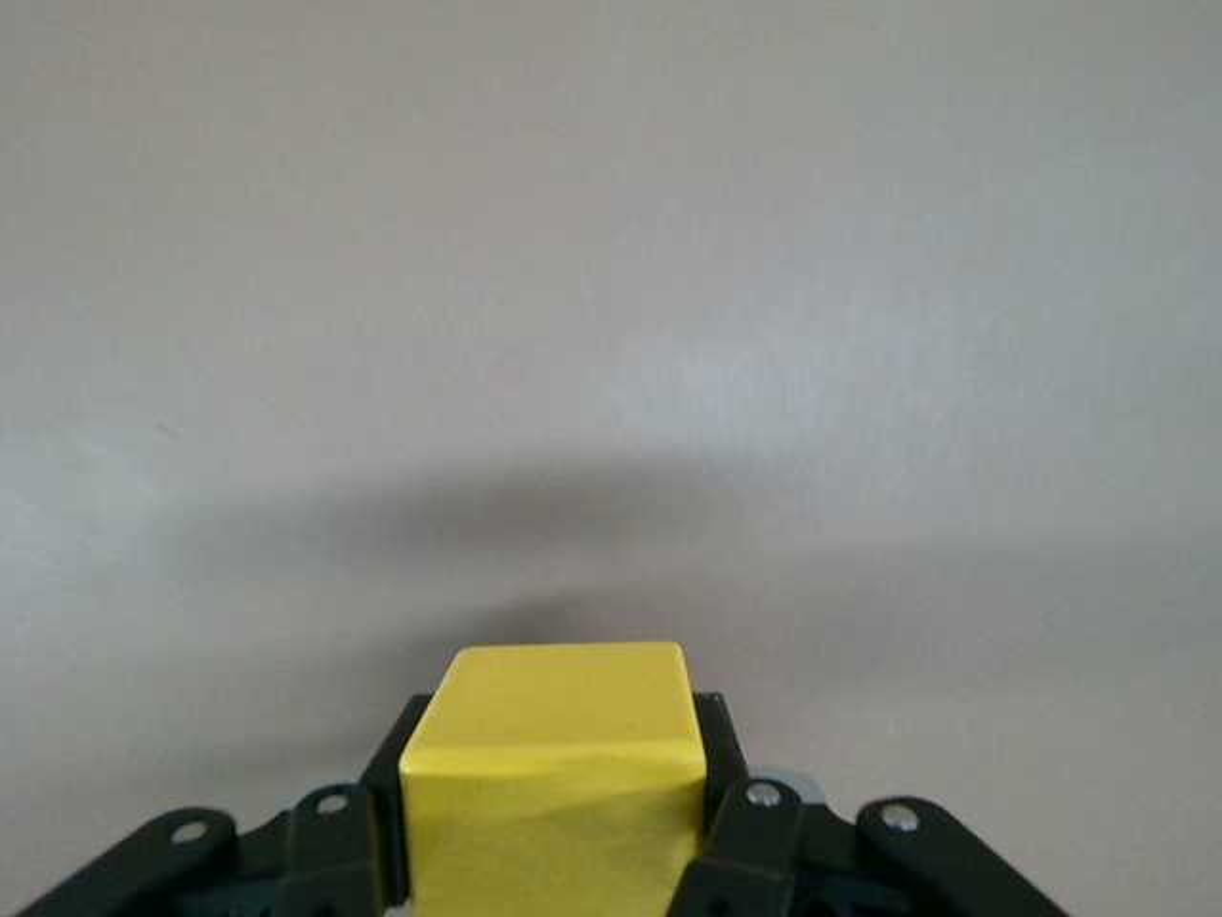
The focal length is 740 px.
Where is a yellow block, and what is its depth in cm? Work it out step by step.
Pixel: (554, 759)
Opposite edges: (401, 779), (703, 779)
Span in pixels = 703 − 401 = 302 px
Physical span ≈ 5.0 cm
Depth = focal length × physical span ÷ span in pixels = 740 × 5.0 ÷ 302 = 12.3 cm
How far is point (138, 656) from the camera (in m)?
0.294
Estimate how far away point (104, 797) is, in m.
0.296
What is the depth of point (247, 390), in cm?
29.0
